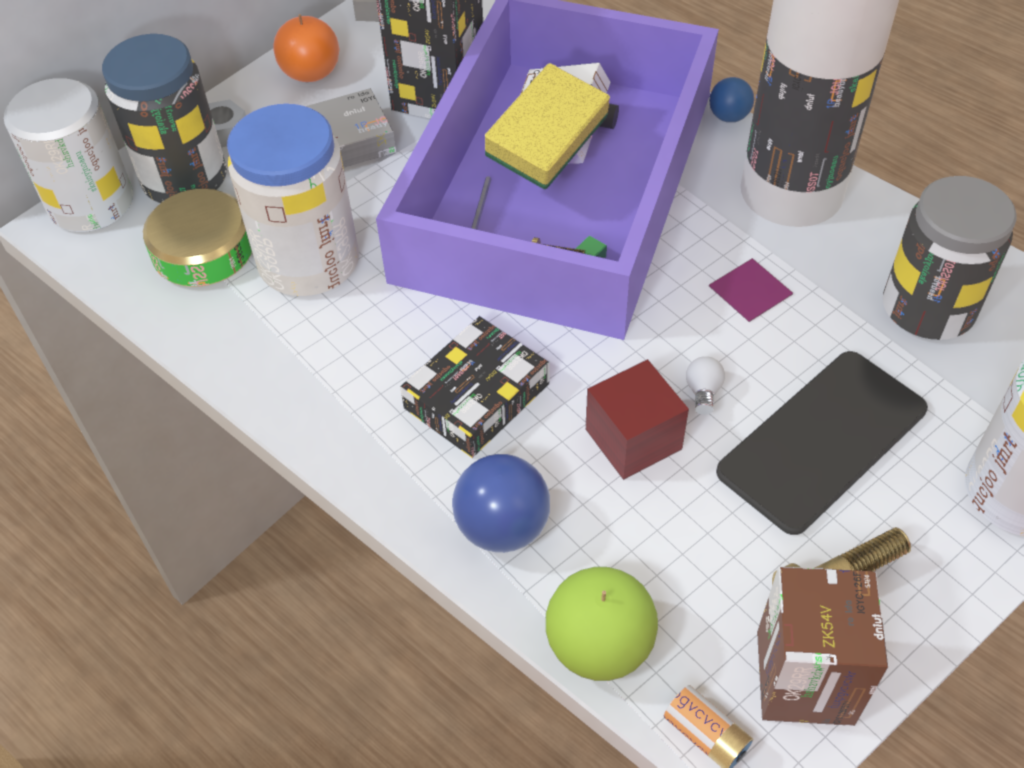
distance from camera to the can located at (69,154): 0.947 m
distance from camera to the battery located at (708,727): 0.720 m
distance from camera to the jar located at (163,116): 0.949 m
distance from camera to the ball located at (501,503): 0.774 m
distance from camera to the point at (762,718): 0.745 m
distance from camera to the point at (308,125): 0.885 m
